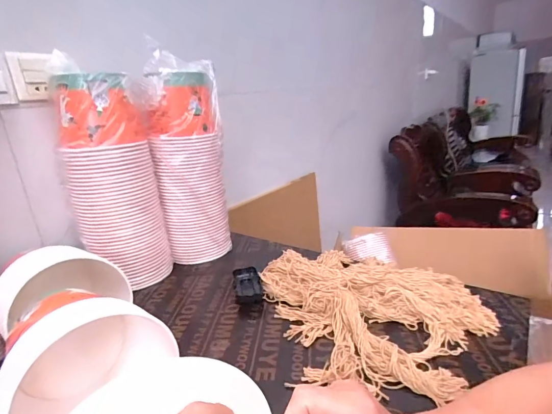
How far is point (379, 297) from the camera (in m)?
0.540
